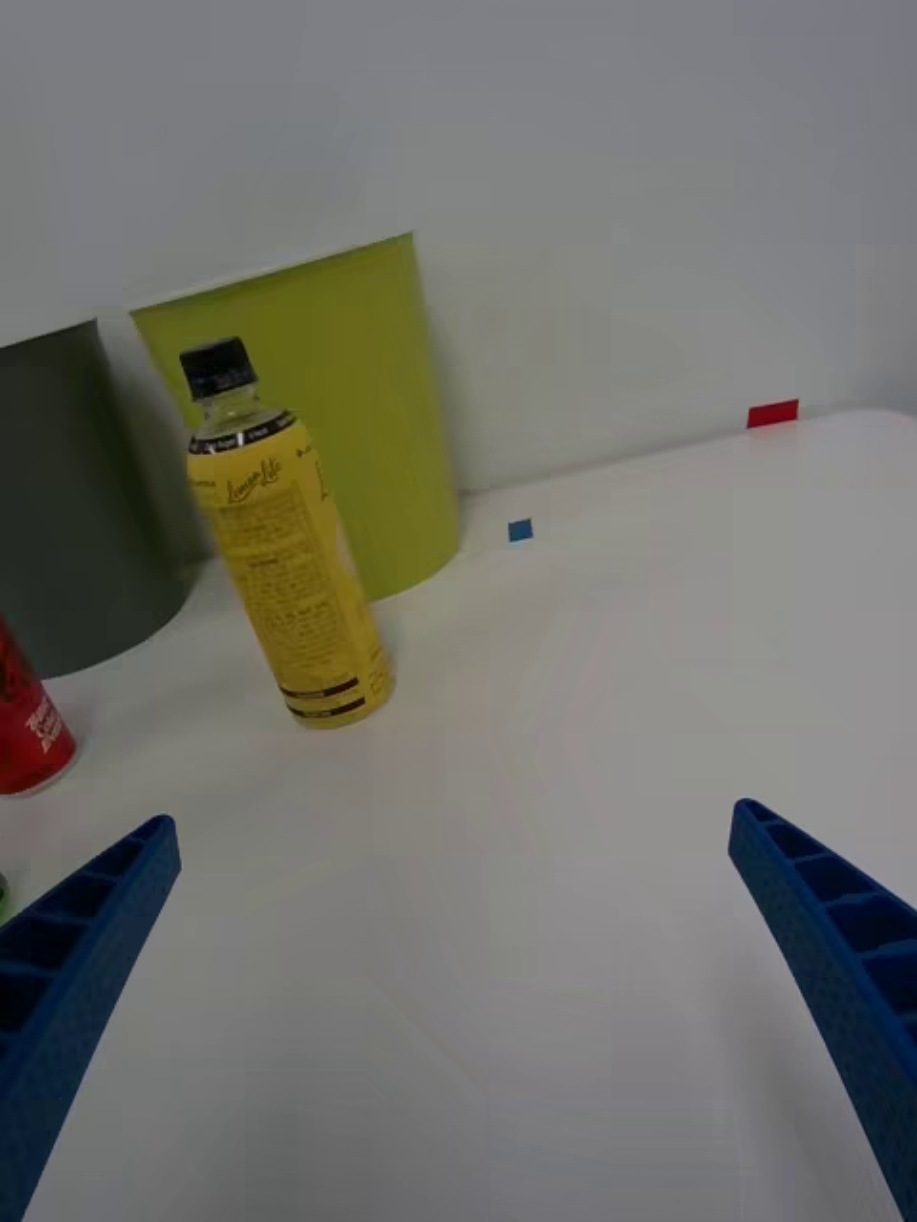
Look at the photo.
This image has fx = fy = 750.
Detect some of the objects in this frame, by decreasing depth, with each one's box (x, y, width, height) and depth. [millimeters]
1. red tape piece: [747, 399, 52, 31]; 661 mm
2. blue tape piece: [508, 517, 25, 25]; 596 mm
3. dark gray bin: [0, 323, 183, 355]; 538 mm
4. lime green bin: [132, 235, 326, 363]; 454 mm
5. yellow bottle: [180, 338, 214, 389]; 346 mm

